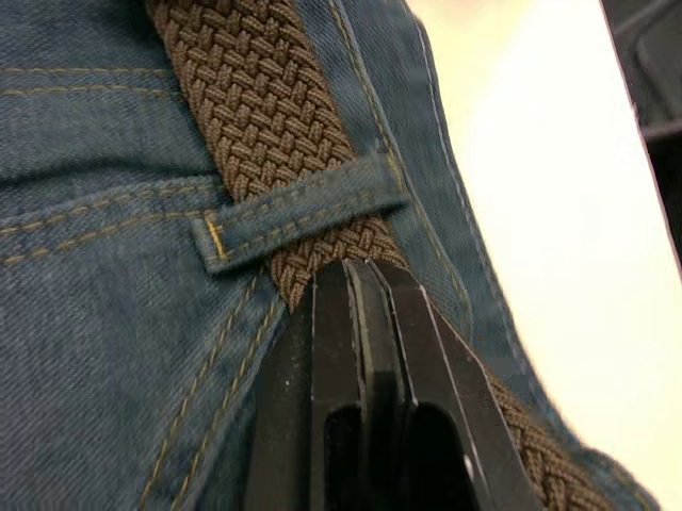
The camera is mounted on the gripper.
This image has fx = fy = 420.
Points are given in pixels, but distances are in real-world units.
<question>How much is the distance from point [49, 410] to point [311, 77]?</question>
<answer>0.083 metres.</answer>
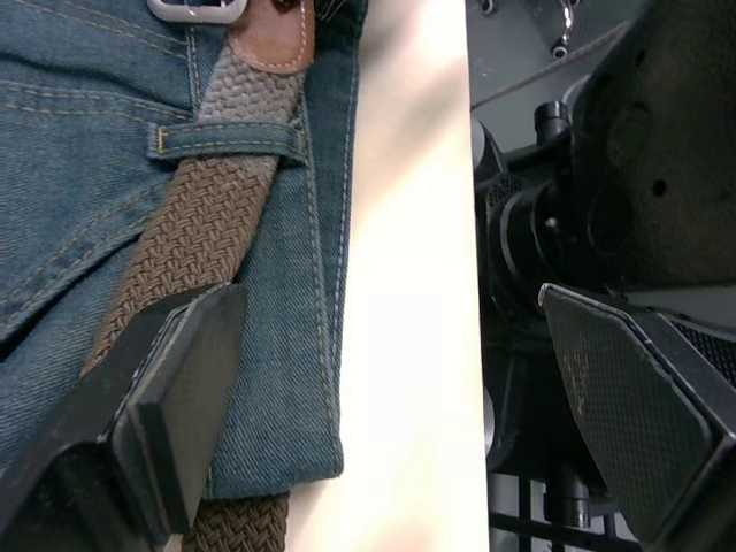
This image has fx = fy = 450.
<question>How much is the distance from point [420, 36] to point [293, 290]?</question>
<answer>0.179 metres.</answer>
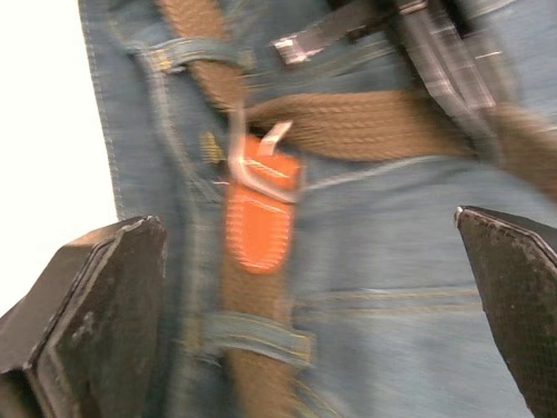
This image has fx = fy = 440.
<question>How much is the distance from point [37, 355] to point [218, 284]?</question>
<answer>0.123 metres.</answer>
